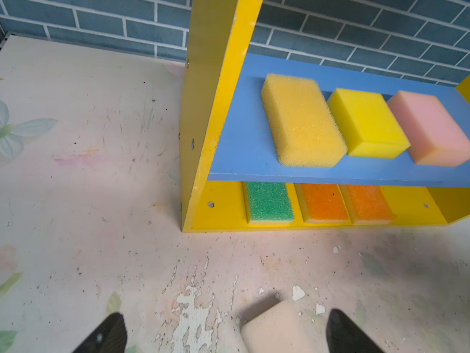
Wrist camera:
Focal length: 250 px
> After rotating the image 360 degrees, is the pink sponge at x=441, y=145 on the left or right of the green sponge at x=268, y=205?
right
> If the pink sponge at x=441, y=145 were turned to face toward the orange sponge at x=321, y=202, which way would it face in the image, right or left?
left
> A laser rangefinder at the camera fires one pulse that strikes both the green sponge at x=268, y=205 and the small yellow sponge at x=309, y=144. Does the reflection off the green sponge at x=268, y=205 come back earlier?
no
